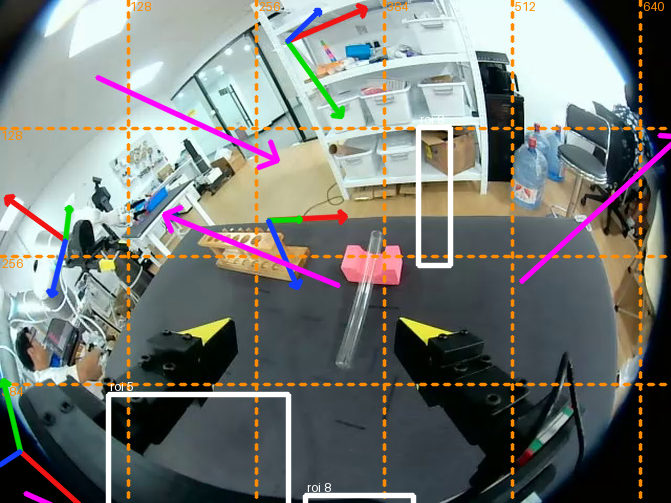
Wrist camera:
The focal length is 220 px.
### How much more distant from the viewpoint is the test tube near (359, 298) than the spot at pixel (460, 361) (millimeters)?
233

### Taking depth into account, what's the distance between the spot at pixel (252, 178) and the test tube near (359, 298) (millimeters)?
3317

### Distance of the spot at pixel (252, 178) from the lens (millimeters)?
3221

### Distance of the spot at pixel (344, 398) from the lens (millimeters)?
216

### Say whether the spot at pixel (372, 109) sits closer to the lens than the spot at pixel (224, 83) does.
yes

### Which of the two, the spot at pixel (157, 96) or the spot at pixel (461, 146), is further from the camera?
spot at pixel (157, 96)

